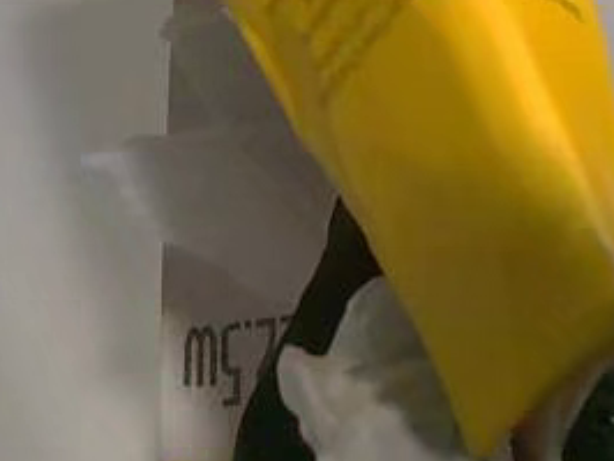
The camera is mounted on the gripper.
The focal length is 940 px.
If you measured from the camera, how much farther would the spot at (10, 88) be than the spot at (319, 363) in centimetres? A rough figure will do.
Roughly 22 cm
Camera-to-spot at (70, 220) range in centimetres? A rough figure will do.
Roughly 25 cm
The spot at (393, 323) is how far from the camera in centimetres? A rough figure will do.
Roughly 7 cm
